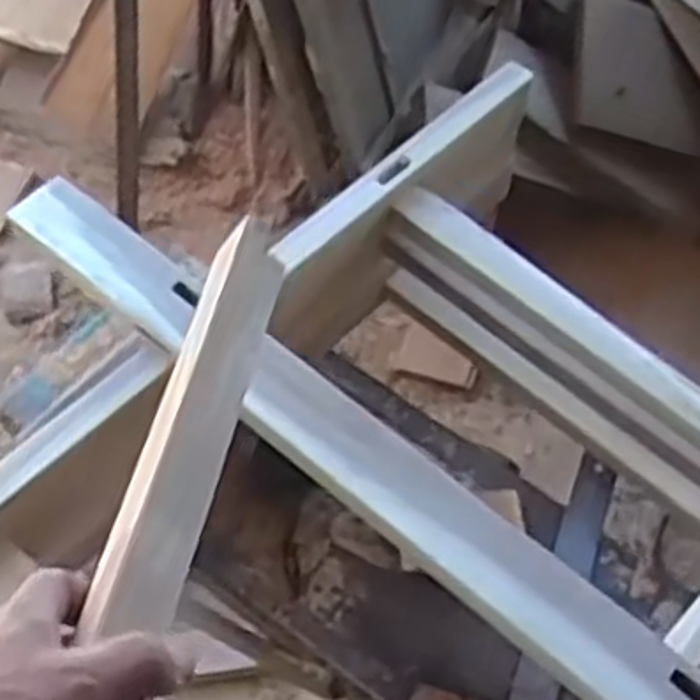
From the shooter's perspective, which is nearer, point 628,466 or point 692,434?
point 692,434

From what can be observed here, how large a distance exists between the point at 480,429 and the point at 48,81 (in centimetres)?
96.0

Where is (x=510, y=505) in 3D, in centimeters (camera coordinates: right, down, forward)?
(15.5, 14.9, 107.9)

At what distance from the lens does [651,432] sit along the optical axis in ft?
3.28

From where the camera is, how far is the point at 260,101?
190.0 cm

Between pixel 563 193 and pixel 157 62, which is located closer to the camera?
pixel 563 193

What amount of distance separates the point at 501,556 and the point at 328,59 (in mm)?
1067

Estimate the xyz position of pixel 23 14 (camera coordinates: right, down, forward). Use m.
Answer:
(-0.559, -0.575, 1.945)

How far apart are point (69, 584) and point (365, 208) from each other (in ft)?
2.14

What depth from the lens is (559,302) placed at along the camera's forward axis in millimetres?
1022

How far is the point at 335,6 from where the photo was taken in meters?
1.67

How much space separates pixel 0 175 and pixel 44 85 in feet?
0.57

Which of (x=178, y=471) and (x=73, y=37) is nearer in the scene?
(x=178, y=471)

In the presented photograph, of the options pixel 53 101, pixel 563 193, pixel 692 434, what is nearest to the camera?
pixel 692 434

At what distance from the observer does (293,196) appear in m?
1.91

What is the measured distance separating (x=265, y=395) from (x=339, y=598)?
0.824ft

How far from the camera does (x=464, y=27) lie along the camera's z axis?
76.16 inches

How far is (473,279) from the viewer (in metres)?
1.06

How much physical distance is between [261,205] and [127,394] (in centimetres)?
107.2

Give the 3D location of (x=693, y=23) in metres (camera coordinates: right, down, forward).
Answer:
(0.501, -0.475, 1.635)

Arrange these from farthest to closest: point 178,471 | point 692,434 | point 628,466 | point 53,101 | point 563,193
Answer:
1. point 53,101
2. point 563,193
3. point 628,466
4. point 692,434
5. point 178,471

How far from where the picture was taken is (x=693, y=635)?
0.81 m

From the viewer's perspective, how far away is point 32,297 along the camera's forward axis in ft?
6.03
